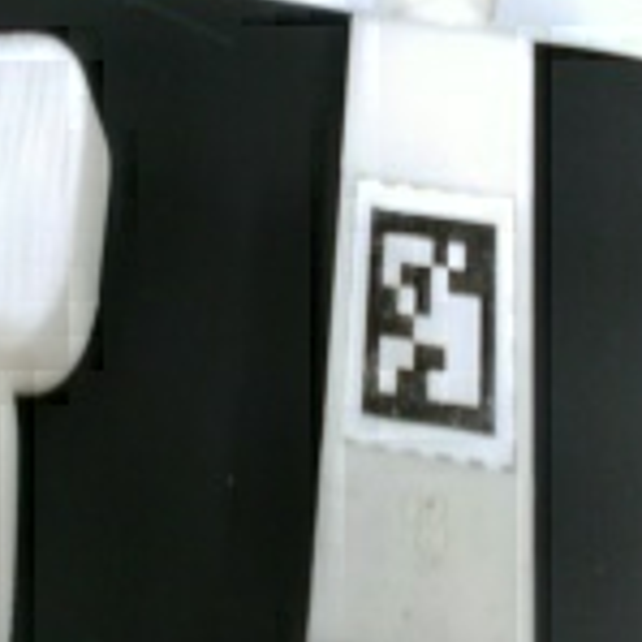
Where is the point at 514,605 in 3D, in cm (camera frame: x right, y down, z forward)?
(2.6, 2.2, 9.1)

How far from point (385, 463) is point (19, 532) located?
2.86 inches

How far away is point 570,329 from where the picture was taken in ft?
0.437

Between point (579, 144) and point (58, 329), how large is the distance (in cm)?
10.5

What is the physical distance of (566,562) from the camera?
122 millimetres

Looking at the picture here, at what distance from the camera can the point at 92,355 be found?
0.136 metres

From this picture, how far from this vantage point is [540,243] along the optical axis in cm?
13.8

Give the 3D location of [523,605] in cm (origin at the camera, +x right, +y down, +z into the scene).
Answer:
(2.8, 2.2, 9.1)

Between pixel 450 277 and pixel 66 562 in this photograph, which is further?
pixel 66 562

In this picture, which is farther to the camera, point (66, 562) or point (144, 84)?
point (144, 84)

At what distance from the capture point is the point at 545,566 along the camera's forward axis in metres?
0.122

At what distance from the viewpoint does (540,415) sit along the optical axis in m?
0.129

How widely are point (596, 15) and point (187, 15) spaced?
91mm

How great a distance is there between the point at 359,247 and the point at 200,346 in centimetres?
4.3

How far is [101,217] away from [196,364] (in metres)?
0.023

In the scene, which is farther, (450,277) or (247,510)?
(247,510)

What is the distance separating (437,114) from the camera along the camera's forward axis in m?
0.111

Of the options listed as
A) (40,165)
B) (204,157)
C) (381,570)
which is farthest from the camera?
(204,157)

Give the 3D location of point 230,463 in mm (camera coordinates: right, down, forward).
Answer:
(-17, 15, 129)

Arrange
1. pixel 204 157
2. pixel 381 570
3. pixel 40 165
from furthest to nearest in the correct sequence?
pixel 204 157 > pixel 40 165 > pixel 381 570

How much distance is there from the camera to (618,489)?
125 millimetres

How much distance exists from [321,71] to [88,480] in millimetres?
68

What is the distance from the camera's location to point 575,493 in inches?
4.94
